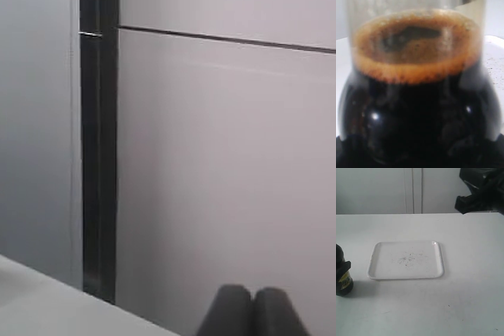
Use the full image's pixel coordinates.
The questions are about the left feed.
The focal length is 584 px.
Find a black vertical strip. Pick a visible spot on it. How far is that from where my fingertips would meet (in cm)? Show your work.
Where the fingertips would meet: pixel (249, 330), depth ~ 12.0 cm
Black vertical strip: pixel (99, 105), depth ~ 135.3 cm
Forward = object depth - fingertip depth = 135.3 - 12.0 = 123.3 cm
Right of the fingertips ~ -35.4 cm
Down from the fingertips ~ -19.5 cm
Total distance = sqrt(forward**2 + right**2 + down**2) = sqrt(123.3**2 + (-35.4)**2 + (-19.5)**2) = 129.8 cm
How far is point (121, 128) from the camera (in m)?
1.394
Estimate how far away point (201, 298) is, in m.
1.347
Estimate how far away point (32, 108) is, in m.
1.409
